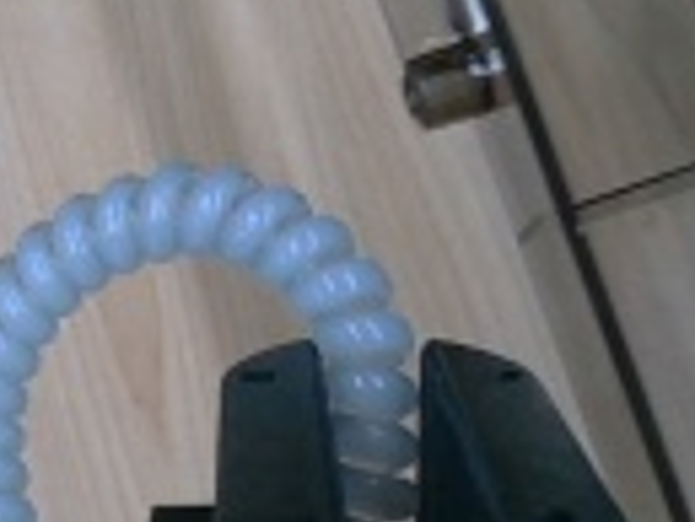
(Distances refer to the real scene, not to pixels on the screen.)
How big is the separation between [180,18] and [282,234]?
169 mm

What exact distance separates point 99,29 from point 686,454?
15.4cm

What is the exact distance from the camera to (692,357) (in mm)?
253

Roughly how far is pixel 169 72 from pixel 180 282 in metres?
0.045

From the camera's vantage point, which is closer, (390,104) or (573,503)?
(573,503)

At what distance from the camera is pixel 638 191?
0.843 ft

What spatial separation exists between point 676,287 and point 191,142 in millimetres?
108

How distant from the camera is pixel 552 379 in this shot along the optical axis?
0.249m

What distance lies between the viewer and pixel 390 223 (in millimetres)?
250

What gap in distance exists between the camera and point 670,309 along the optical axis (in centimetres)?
25.4

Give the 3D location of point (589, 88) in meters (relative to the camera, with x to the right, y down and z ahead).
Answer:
(0.052, -0.037, 0.261)

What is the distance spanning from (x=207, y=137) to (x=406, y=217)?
0.046 metres

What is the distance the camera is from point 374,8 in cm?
25.9

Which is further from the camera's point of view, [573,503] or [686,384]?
[686,384]

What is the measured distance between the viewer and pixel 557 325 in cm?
24.8

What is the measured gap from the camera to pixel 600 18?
26.4 centimetres

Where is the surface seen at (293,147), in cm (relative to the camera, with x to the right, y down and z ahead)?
(-1.2, -2.4, 25.1)

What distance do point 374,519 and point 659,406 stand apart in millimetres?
159

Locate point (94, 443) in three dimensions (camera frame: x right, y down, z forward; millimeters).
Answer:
(-52, 38, 235)

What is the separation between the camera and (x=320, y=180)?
0.250 m
